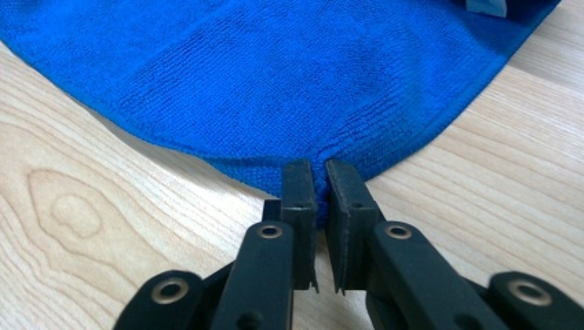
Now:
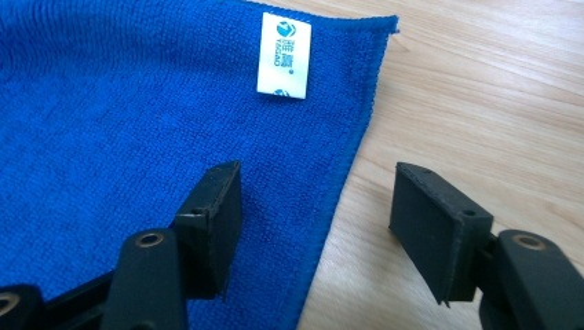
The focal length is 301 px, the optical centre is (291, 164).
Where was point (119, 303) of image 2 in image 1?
on the gripper
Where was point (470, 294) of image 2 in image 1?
on the gripper
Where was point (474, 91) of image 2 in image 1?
out of view
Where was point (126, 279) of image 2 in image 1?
on the gripper
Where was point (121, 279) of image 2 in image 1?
on the gripper
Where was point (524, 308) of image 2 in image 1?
on the gripper
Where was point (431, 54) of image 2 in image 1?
out of view
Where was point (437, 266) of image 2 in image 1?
on the gripper
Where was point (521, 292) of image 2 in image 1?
on the gripper
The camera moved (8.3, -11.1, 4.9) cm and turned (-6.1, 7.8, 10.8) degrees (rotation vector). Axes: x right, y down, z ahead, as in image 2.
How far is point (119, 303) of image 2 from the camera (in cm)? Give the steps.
In image 1: it moves with the camera, so can't triangulate
Estimated depth ≈ 4.8 cm
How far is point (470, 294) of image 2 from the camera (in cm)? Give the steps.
In image 1: it moves with the camera, so can't triangulate
Estimated depth ≈ 6.9 cm
